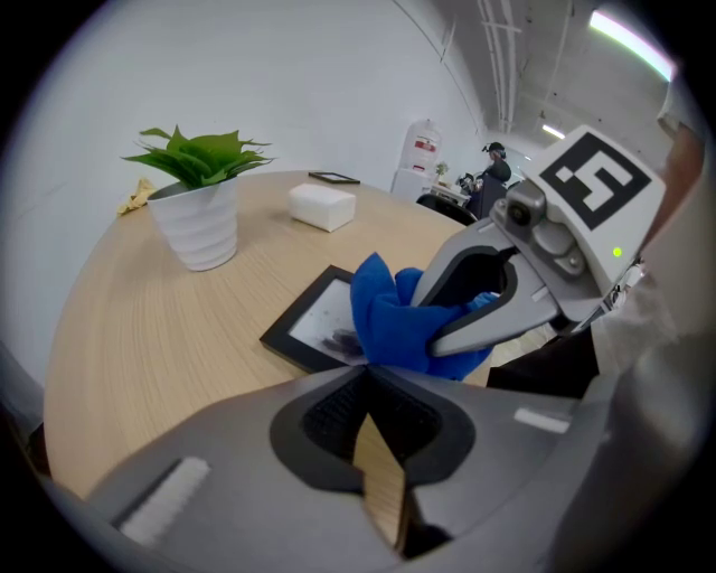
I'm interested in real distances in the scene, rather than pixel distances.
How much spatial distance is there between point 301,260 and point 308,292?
0.230 feet

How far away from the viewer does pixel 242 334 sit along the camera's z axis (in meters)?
0.123

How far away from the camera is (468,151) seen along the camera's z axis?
157.7 cm

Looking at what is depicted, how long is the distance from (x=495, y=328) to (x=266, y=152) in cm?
100.0

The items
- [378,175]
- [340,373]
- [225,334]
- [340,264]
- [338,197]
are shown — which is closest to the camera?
[340,373]

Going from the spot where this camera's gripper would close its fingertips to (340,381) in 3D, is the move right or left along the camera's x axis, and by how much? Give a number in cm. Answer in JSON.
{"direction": "left", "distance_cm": 1.9}

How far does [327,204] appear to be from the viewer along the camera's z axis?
25.2cm

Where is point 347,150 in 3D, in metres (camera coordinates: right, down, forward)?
(-0.083, -0.864, 0.909)

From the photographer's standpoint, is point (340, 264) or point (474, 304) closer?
point (474, 304)

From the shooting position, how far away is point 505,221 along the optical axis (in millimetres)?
94

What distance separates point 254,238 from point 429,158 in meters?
1.575

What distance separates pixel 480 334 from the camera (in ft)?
0.311

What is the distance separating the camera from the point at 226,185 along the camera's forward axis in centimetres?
13.0

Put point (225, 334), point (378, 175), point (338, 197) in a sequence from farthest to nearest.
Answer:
point (378, 175), point (338, 197), point (225, 334)

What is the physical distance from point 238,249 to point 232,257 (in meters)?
0.022

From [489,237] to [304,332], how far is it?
0.164m

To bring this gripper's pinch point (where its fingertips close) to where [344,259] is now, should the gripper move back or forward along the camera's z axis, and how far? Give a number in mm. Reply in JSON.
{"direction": "forward", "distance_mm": 121}

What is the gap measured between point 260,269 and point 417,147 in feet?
5.339

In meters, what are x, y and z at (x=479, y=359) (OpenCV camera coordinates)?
(0.096, 0.060, 0.113)

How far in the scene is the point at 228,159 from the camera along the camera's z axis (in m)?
0.121

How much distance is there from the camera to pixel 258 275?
177 mm

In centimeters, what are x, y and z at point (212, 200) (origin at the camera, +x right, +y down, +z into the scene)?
(-14.5, -8.3, 12.3)

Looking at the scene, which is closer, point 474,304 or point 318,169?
point 474,304

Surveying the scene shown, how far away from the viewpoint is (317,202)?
25.6 cm

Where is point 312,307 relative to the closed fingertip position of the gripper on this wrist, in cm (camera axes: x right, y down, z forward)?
(-5.2, -3.3, 4.0)

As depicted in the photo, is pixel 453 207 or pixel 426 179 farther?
pixel 426 179

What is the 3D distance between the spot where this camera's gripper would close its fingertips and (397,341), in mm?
23
